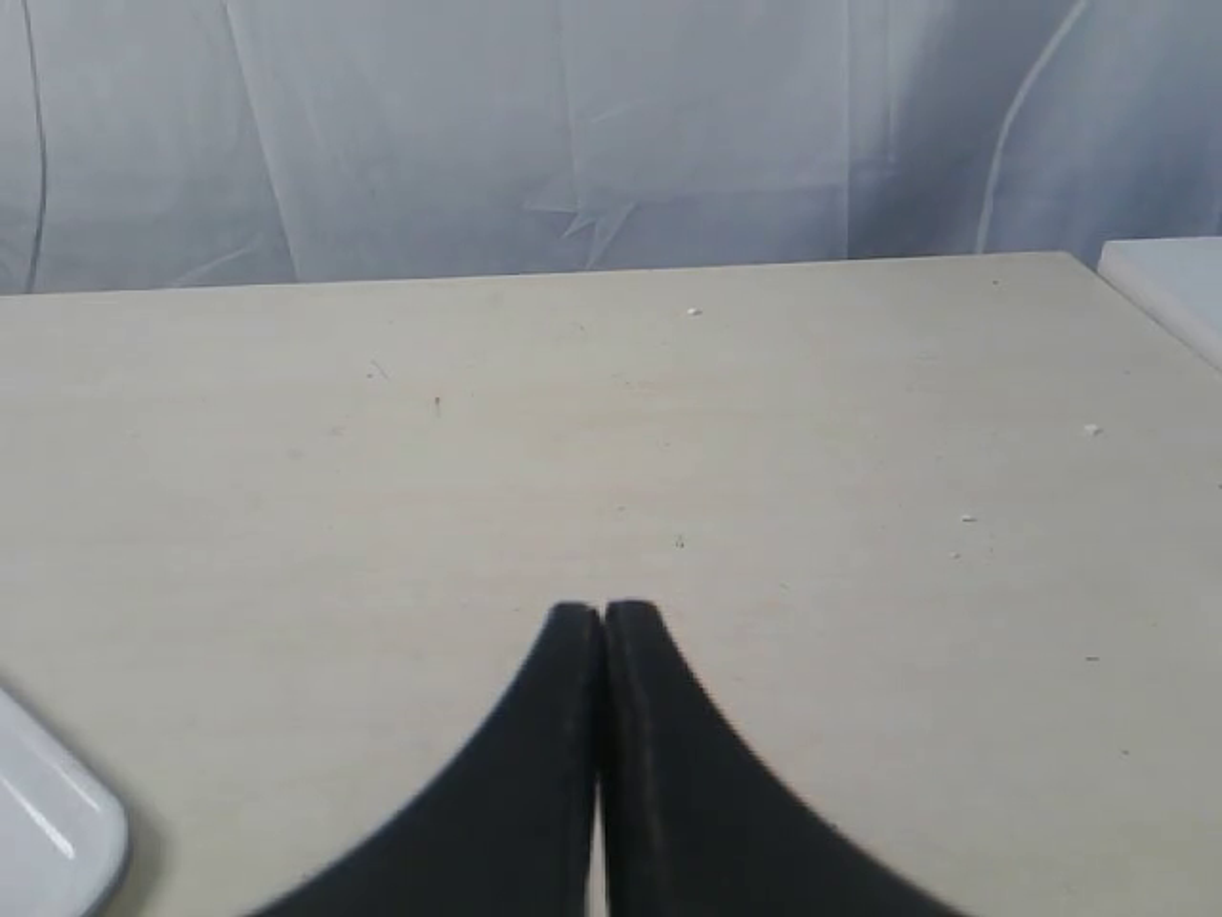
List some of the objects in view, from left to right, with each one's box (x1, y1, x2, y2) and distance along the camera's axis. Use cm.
- gray plastic sheet: [0, 0, 1222, 292]; 77.0 cm
- white plastic tray: [1098, 237, 1222, 369]; 60.9 cm

